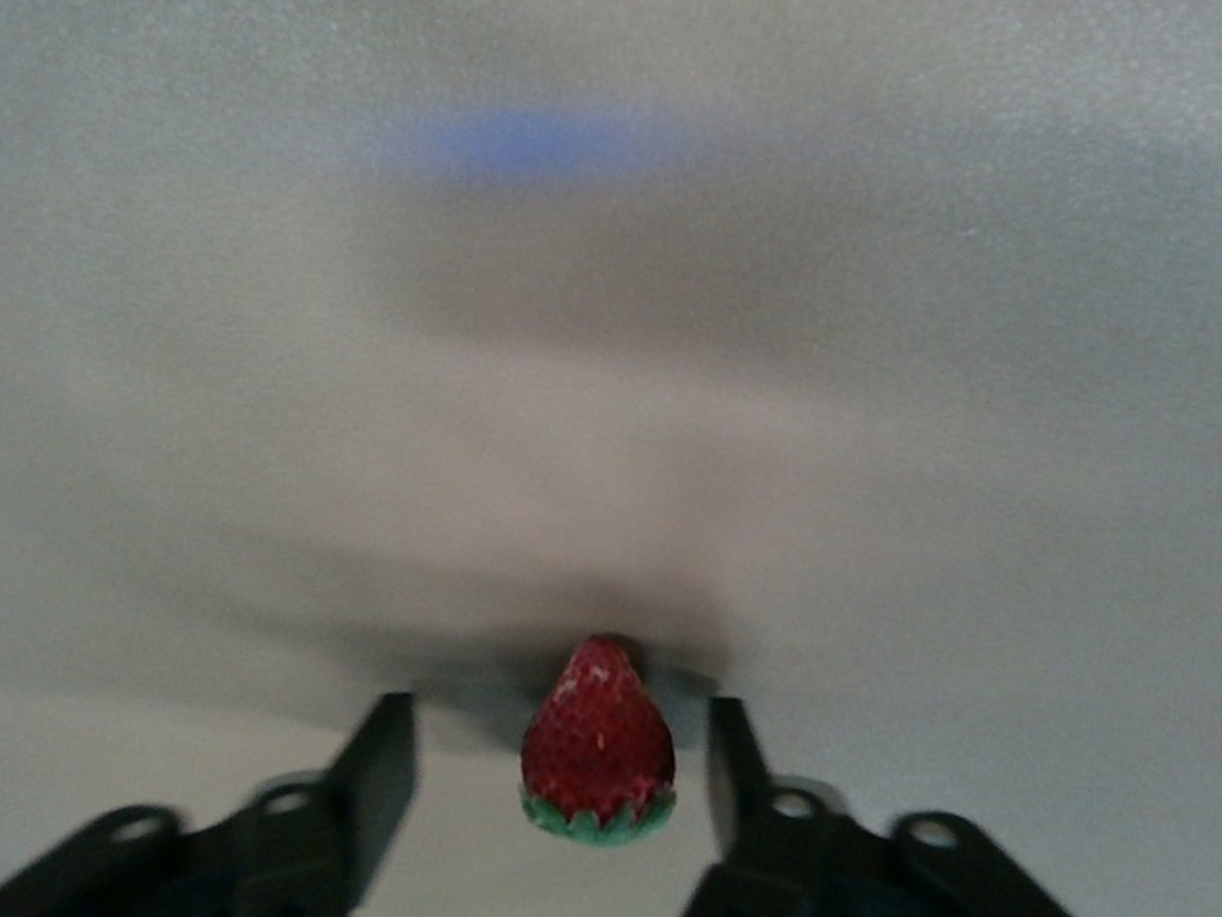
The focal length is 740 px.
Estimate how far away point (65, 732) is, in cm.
16.5
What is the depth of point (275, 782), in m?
0.17
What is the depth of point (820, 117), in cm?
10.3
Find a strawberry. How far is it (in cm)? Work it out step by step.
Pixel: (596, 744)
Edge pixels: (597, 637), (597, 843)
Apparent span = 843 - 637 = 206 px
Real span ~ 3.7 cm
Depth = focal length * real span / apparent span = 740 * 3.7 / 206 = 13.3 cm
